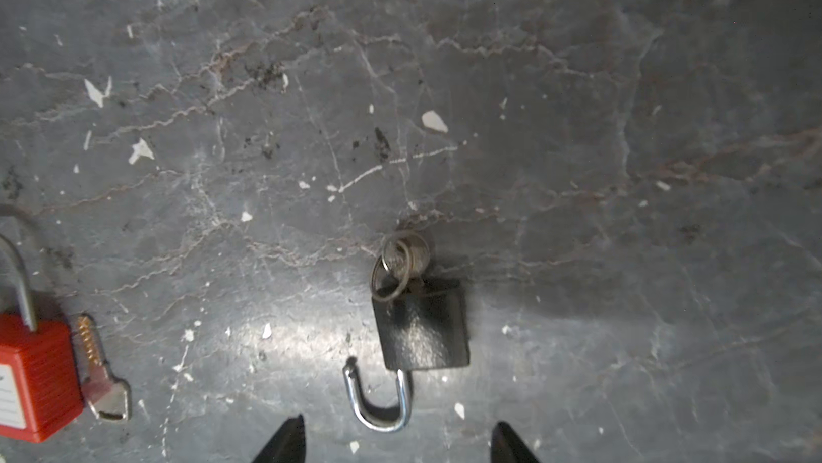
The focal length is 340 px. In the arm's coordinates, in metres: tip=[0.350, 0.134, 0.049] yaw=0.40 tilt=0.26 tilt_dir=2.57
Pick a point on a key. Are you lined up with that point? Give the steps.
Key: pixel (107, 395)
Where the gripper would land: (406, 367)
Error right in the picture ≈ -0.142 m
Error up in the picture ≈ -0.033 m
Picture right, in the arm's axes = (cos(yaw), sin(yaw)) = (cos(0.40), sin(0.40)) = (0.921, 0.389)
Picture up, in the arm's axes = (-sin(yaw), cos(yaw)) = (-0.389, 0.921)
Move = error right * picture right + error up * picture up = -0.142 * (0.921, 0.389) + (-0.033) * (-0.389, 0.921) = (-0.118, -0.086) m
New position = tip + move = (0.350, 0.134) + (-0.118, -0.086) = (0.232, 0.048) m
Distance to move = sqrt((-0.118)^2 + (-0.086)^2) = 0.146 m
Lined up (within 0.02 m)? 0.146 >= 0.02, so no
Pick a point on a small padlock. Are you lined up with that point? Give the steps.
Small padlock: pixel (419, 308)
Where the gripper would land: (406, 367)
Error right in the picture ≈ 0.005 m
Error up in the picture ≈ 0.022 m
Picture right, in the arm's axes = (cos(yaw), sin(yaw)) = (cos(0.40), sin(0.40)) = (0.921, 0.389)
Picture up, in the arm's axes = (-sin(yaw), cos(yaw)) = (-0.389, 0.921)
Move = error right * picture right + error up * picture up = 0.005 * (0.921, 0.389) + 0.022 * (-0.389, 0.921) = (-0.004, 0.022) m
New position = tip + move = (0.350, 0.134) + (-0.004, 0.022) = (0.346, 0.156) m
Distance to move = sqrt((-0.004)^2 + 0.022^2) = 0.022 m
Lined up (within 0.02 m)? 0.022 >= 0.02, so no
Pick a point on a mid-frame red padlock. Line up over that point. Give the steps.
Mid-frame red padlock: pixel (12, 361)
Where the gripper would land: (406, 367)
Error right in the picture ≈ -0.160 m
Error up in the picture ≈ -0.007 m
Picture right, in the arm's axes = (cos(yaw), sin(yaw)) = (cos(0.40), sin(0.40)) = (0.921, 0.389)
Picture up, in the arm's axes = (-sin(yaw), cos(yaw)) = (-0.389, 0.921)
Move = error right * picture right + error up * picture up = -0.160 * (0.921, 0.389) + (-0.007) * (-0.389, 0.921) = (-0.145, -0.069) m
New position = tip + move = (0.350, 0.134) + (-0.145, -0.069) = (0.205, 0.065) m
Distance to move = sqrt((-0.145)^2 + (-0.069)^2) = 0.161 m
Lined up before moving (within 0.02 m)? 0.161 >= 0.02, so no
